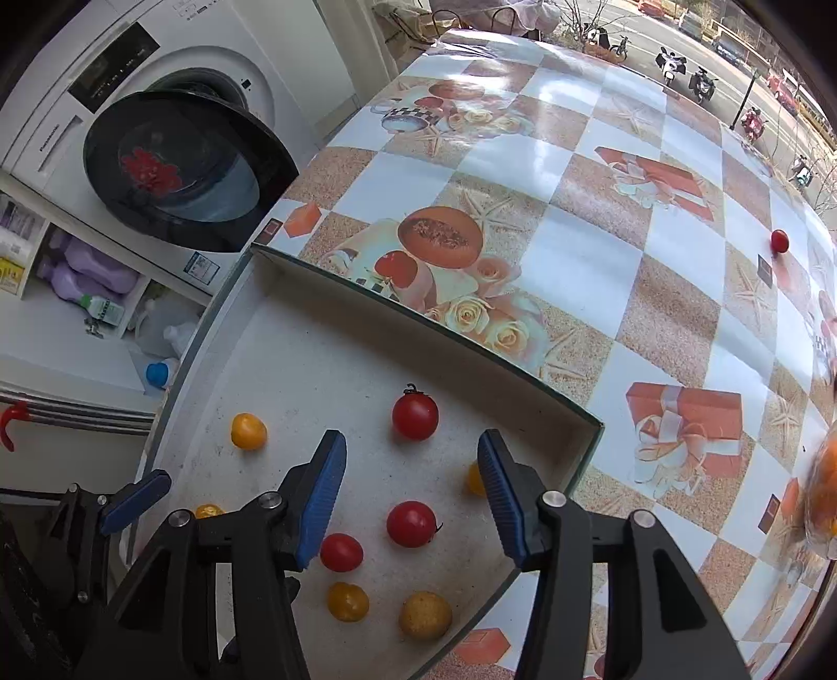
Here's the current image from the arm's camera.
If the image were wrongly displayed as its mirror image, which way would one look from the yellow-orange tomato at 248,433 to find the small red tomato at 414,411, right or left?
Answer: left
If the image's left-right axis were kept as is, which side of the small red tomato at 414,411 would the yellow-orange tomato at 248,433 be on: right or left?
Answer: left
